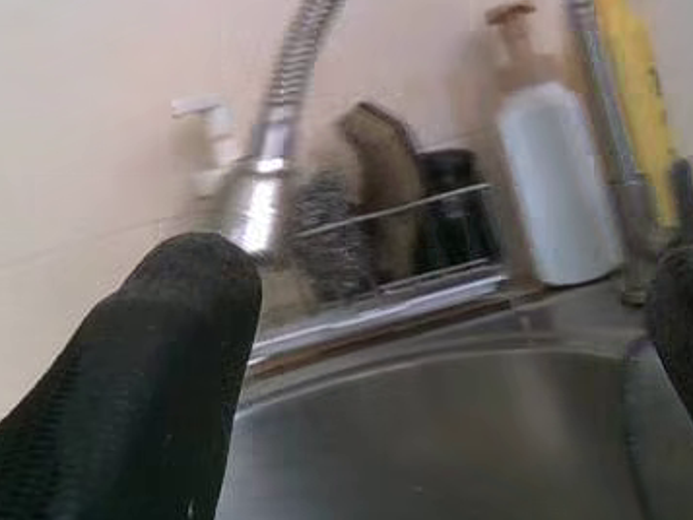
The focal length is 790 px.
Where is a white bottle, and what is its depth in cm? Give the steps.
Location: (544, 127)
Edges: (514, 5), (583, 281)
Apparent span = √((583 − 514)² + (281 − 5)²) = 284 px
Physical span ≈ 18.5 cm
Distance from the camera = focal length × physical span ÷ apparent span = 790 × 18.5 ÷ 284 = 51.5 cm
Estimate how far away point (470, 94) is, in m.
0.57
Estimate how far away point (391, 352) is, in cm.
49.8
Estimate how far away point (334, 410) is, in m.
0.48
